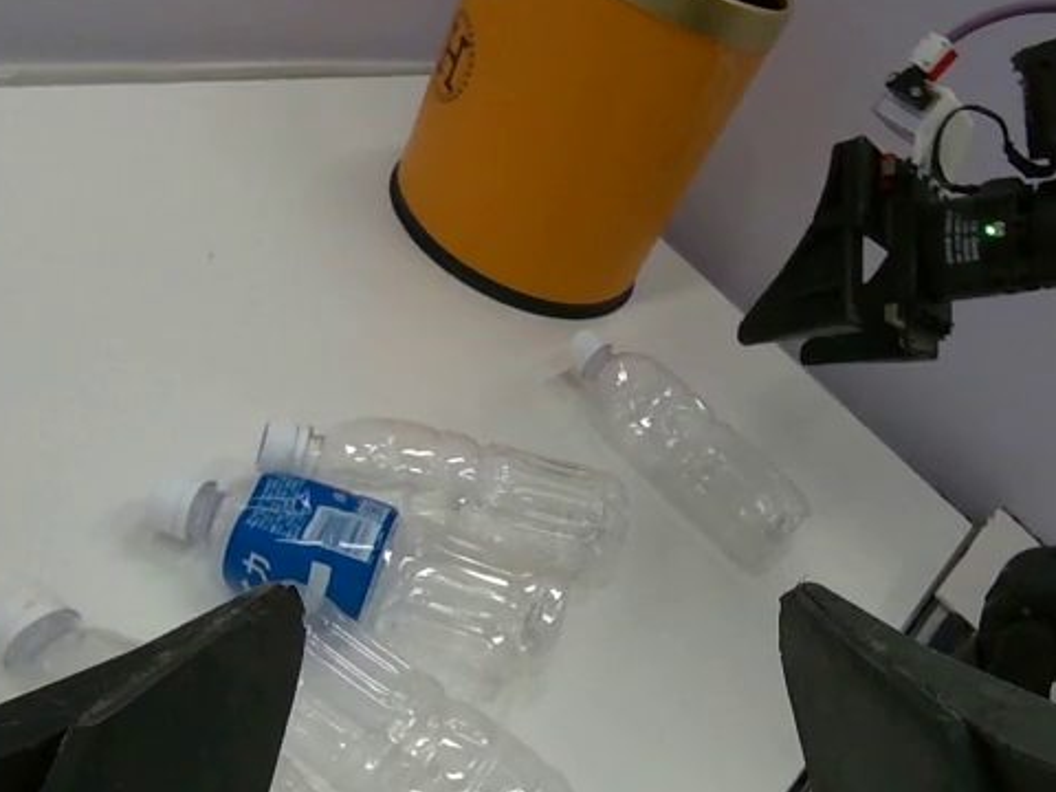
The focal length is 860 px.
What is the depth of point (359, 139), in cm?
73.3
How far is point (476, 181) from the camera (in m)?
0.63
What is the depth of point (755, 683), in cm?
54.4
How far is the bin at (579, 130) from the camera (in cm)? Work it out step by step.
Actual size: about 20.7 cm
Opposite edges: (449, 25), (698, 170)
Size in pixels = sqrt((698 - 449)^2 + (170 - 25)^2) = 288 px
Depth = focal length * actual size / size in pixels = 860 * 20.7 / 288 = 61.8 cm
